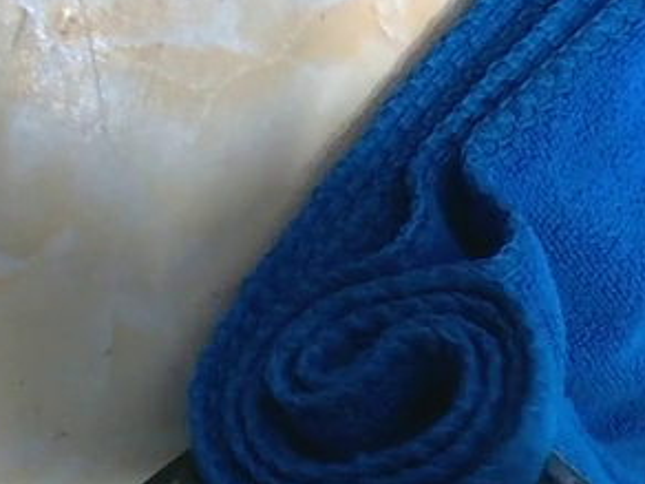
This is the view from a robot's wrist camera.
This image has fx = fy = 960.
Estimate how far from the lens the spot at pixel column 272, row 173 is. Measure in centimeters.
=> Looks like 13.9 centimeters.
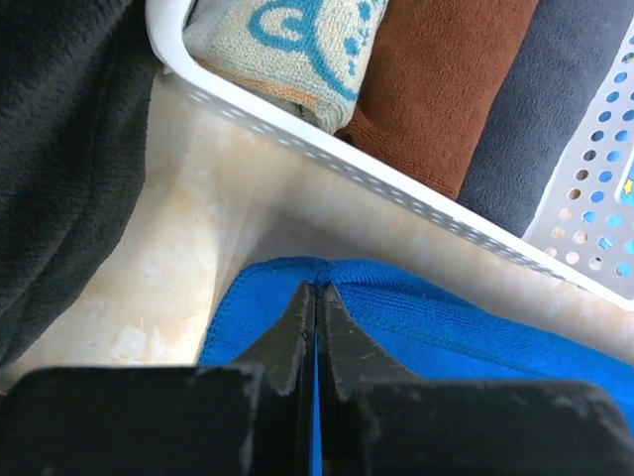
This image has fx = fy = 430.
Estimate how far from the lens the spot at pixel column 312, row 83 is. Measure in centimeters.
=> Looks like 15.0 centimeters.
